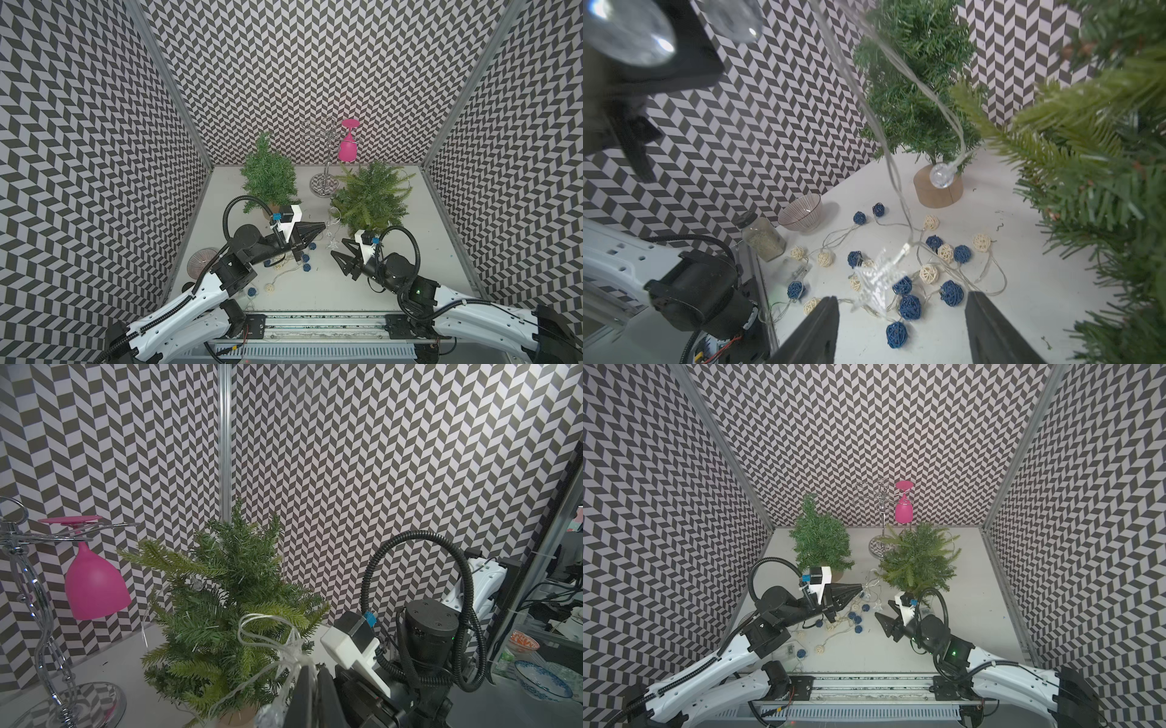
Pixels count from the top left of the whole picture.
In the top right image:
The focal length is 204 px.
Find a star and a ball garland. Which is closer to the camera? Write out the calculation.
Star: pixel (878, 277), depth ≈ 35.4 cm
Ball garland: pixel (908, 307), depth ≈ 28.8 cm
Comparison: 28.8 < 35.4
Closer: ball garland
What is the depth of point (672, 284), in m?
0.269
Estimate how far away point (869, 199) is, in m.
0.535
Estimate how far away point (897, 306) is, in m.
0.306
